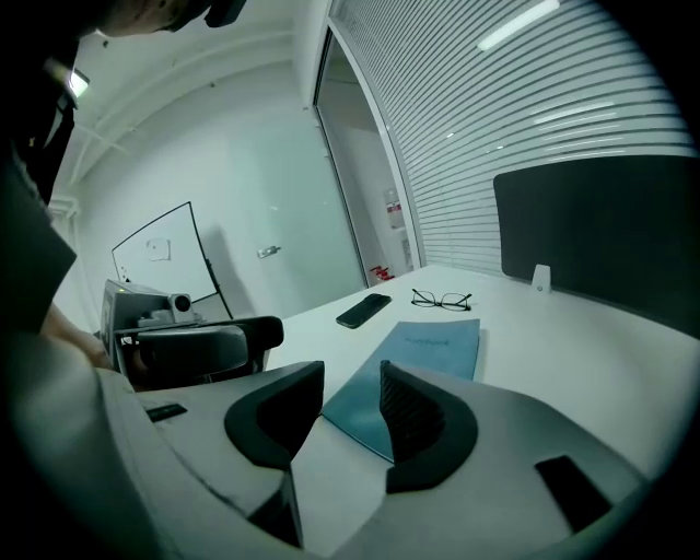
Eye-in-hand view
- camera range to the cover @ (426, 354): 20.5 cm
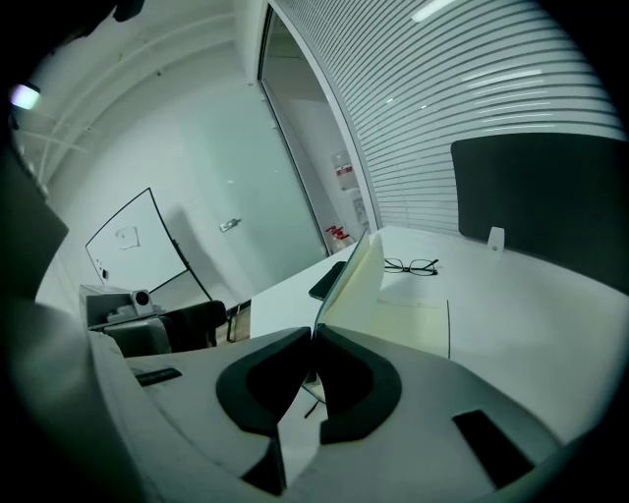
- camera range to the open page @ (417, 324): 19.0 cm
